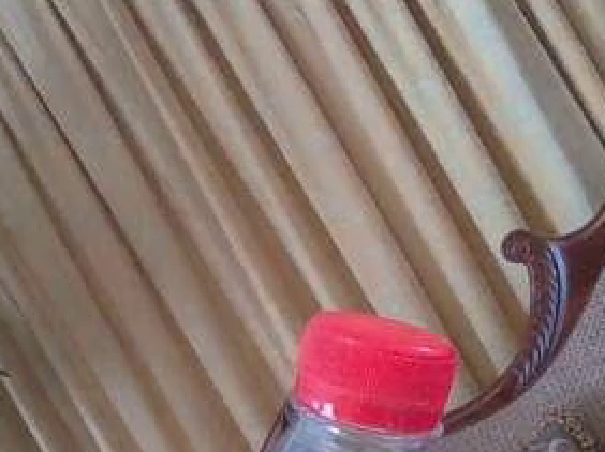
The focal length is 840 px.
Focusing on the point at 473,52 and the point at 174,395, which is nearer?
the point at 473,52

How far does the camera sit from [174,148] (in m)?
2.367

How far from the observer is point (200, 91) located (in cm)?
232.9

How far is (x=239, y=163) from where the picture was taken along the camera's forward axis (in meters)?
2.316

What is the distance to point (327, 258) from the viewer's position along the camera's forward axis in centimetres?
227.5

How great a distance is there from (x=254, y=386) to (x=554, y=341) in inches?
39.83

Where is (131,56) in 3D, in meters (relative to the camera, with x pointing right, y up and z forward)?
(-0.469, 0.458, 2.378)

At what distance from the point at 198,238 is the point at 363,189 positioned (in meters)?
0.491

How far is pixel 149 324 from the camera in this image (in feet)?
8.002

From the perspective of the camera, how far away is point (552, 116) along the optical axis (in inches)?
80.25

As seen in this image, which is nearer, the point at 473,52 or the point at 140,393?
the point at 473,52

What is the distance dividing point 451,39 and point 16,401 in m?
1.671

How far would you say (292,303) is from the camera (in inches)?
90.67

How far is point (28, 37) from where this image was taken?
2459 mm

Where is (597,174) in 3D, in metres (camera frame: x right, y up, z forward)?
(0.697, 0.116, 2.034)

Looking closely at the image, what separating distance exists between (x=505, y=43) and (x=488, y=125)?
189 millimetres

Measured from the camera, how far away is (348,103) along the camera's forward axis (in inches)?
87.15

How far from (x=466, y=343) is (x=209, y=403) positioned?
30.50 inches

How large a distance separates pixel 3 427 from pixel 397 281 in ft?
4.430

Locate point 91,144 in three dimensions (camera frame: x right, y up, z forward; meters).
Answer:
(-0.603, 0.227, 2.436)

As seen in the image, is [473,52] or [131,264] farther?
[131,264]
